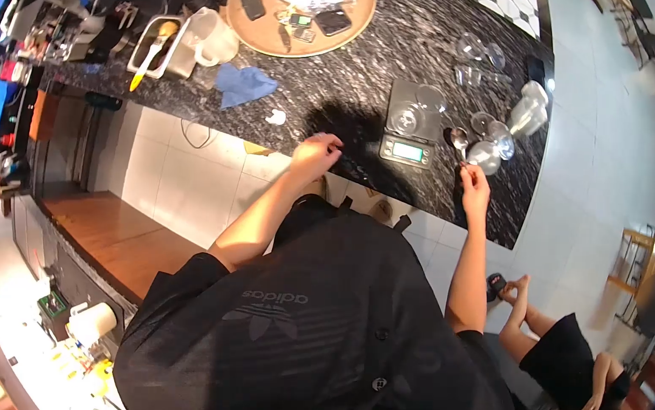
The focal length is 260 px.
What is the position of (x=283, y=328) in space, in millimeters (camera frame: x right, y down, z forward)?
(-34, 98, 188)

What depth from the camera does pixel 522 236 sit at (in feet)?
4.661

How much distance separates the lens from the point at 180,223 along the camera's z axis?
62.86 inches

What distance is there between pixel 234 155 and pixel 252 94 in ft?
3.180

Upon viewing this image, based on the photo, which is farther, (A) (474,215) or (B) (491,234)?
(B) (491,234)

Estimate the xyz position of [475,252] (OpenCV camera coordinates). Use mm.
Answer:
(292, 94, 446)

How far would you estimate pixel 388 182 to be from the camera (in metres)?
0.601

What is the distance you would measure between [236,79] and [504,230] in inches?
31.51

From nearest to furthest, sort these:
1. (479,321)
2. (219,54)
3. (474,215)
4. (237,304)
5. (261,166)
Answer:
(237,304) → (479,321) → (474,215) → (219,54) → (261,166)

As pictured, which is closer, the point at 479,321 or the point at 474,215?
the point at 479,321

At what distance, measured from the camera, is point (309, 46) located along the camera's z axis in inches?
22.14

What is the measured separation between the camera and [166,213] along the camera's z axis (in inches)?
63.55

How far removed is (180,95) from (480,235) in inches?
32.74

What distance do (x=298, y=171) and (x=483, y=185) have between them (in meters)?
0.387

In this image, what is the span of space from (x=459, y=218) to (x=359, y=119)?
35.2 centimetres

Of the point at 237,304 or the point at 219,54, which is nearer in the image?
the point at 237,304

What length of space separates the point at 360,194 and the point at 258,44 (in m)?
1.045

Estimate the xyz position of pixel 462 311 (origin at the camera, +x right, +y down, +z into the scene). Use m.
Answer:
(0.246, 0.191, 0.395)

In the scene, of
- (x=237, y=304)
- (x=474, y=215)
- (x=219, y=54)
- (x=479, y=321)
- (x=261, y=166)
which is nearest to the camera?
(x=237, y=304)

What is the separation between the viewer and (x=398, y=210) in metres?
1.393

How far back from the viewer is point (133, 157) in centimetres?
159.0

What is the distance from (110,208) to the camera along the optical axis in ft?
5.138

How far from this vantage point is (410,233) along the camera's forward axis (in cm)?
144.7
